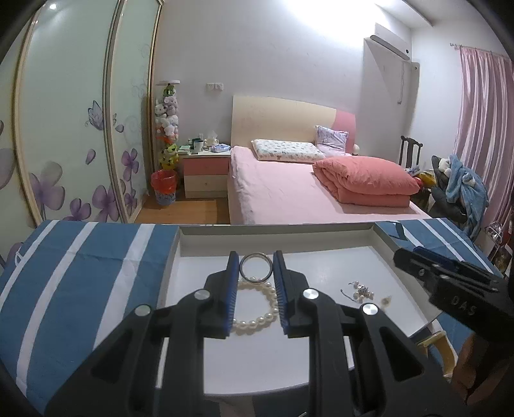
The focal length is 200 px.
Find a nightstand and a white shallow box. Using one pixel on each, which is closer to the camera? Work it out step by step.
Nightstand: pixel (206, 170), depth ~ 179.4 cm
White shallow box: pixel (334, 255), depth ~ 27.7 cm
Comparison: 27.7 < 179.4
Closer to the camera: white shallow box
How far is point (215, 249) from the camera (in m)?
0.26
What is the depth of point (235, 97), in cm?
177.6
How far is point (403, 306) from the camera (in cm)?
18.6
